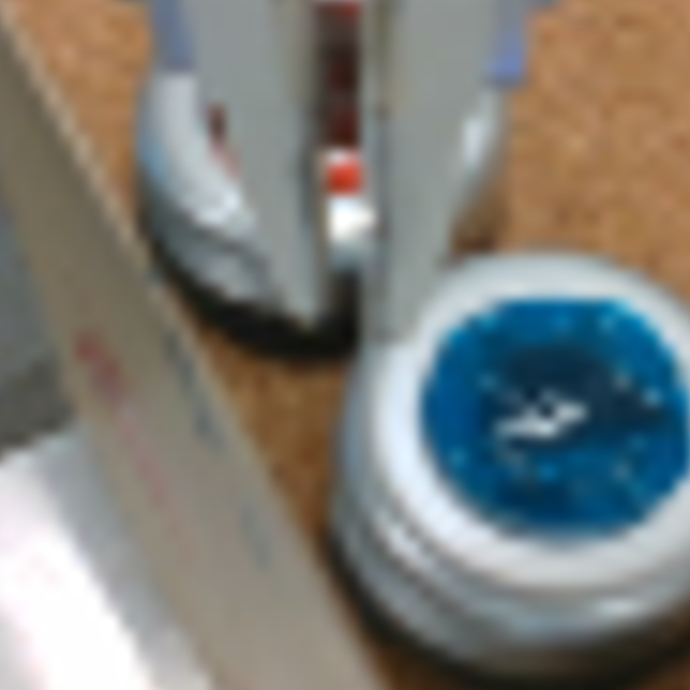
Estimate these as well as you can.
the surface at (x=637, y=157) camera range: 323 millimeters
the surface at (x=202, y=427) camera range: 339 millimeters
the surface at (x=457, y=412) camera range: 245 millimeters
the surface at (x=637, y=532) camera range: 241 millimeters
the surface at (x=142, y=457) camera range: 510 millimeters
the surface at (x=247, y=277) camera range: 281 millimeters
